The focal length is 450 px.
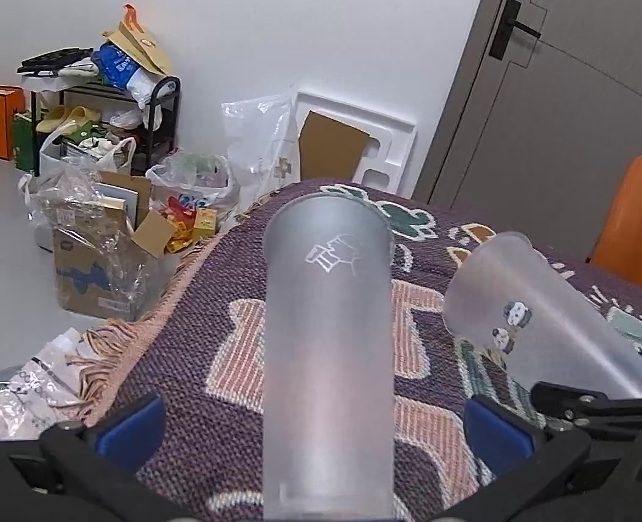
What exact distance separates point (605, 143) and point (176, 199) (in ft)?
5.19

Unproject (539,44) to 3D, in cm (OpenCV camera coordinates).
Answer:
(75.9, -76.9, 131.7)

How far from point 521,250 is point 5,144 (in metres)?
2.22

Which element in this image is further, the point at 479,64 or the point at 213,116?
the point at 213,116

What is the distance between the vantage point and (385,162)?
1.61 meters

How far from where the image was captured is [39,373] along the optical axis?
51.0 cm

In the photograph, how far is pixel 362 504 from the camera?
148mm

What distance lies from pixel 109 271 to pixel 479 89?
132.1cm

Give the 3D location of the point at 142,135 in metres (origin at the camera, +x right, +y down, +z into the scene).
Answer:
(-0.661, -0.475, 1.551)

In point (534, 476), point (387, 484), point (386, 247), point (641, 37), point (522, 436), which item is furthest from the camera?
point (641, 37)

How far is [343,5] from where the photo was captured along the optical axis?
1380 millimetres

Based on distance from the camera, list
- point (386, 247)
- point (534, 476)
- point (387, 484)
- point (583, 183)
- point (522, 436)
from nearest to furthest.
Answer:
point (534, 476) < point (522, 436) < point (387, 484) < point (386, 247) < point (583, 183)

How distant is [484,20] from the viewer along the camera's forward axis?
4.321 ft

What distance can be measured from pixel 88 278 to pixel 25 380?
25.51 inches

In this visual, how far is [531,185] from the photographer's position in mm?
1584

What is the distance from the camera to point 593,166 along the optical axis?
149.2 centimetres

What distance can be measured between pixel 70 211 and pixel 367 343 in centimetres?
101.4

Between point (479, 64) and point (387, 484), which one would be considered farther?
point (479, 64)

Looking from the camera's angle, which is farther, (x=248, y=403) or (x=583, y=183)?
(x=583, y=183)

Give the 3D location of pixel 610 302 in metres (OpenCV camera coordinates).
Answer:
(0.325, 0.042, 0.431)

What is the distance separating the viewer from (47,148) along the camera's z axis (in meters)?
1.34

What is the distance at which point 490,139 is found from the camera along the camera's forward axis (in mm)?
1531

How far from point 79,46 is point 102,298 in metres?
1.17
